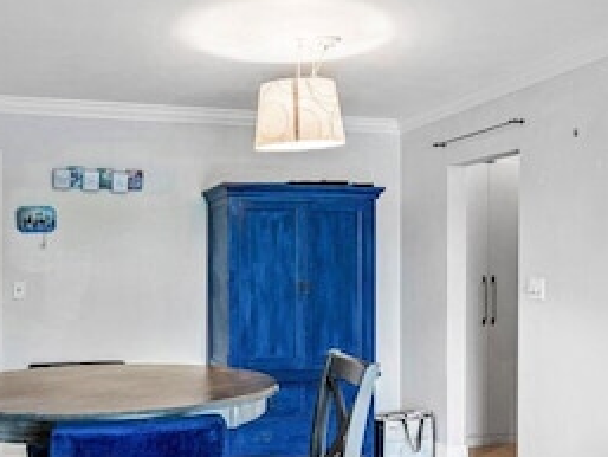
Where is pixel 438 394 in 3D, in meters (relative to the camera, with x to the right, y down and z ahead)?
(0.90, 1.12, 5.27)

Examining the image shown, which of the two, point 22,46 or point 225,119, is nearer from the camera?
point 22,46

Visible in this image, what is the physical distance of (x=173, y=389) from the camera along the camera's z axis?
2.34m

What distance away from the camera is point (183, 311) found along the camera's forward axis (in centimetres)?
523

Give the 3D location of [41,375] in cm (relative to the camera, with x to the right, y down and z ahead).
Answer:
(-93, 52, 271)

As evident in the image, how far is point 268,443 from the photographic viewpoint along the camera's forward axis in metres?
4.93

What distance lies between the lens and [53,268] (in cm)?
496

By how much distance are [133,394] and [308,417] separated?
2.92 metres

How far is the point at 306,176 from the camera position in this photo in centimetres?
551

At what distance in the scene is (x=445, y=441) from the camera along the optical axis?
5199 millimetres

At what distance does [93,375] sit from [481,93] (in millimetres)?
3052

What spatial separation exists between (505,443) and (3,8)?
4537 mm

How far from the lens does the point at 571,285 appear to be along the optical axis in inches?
161

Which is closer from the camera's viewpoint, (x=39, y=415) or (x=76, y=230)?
(x=39, y=415)

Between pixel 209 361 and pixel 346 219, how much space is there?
1318 mm

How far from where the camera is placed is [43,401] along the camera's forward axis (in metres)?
2.12

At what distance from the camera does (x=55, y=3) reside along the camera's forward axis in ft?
10.7

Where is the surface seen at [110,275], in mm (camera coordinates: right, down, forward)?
(-1268, 314, 5073)

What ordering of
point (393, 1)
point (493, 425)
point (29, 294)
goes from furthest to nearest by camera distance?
point (493, 425)
point (29, 294)
point (393, 1)

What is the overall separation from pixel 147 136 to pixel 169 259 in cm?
82

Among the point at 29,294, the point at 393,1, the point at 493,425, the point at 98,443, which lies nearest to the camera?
the point at 98,443

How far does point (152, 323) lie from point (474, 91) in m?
2.49

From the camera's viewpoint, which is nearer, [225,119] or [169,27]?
[169,27]
